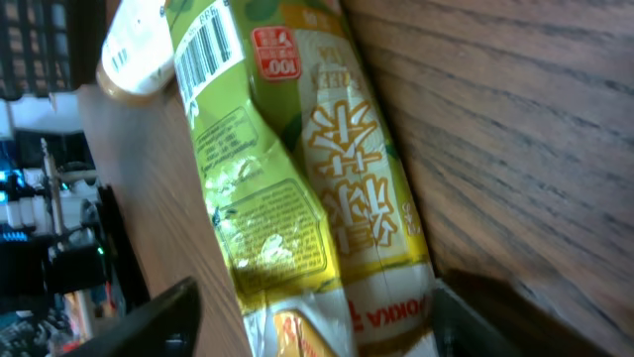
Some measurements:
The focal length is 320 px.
Depth estimate for the spot at (x=177, y=335), please. [centimeters] Number only.
8.0
Is the spot at (x=264, y=155) set back farther from the camera than the spot at (x=98, y=261)? (Y/N)
N
Report the depth value at the spot at (x=451, y=188). [centimeters] Number only.
9.9
the depth at the spot at (x=278, y=69)? [centimeters] Number only.
9.2
How far into the scene is the spot at (x=408, y=275), counting from the camera? [centimeters] Number only.
9.5
Can you tell if the spot at (x=433, y=14) is more than 4.3 centimetres away from the camera? (Y/N)
Y
If I drew a straight line from the spot at (x=278, y=69) to the spot at (x=408, y=275), how long would it be? [centimeters] Number only.
7.1
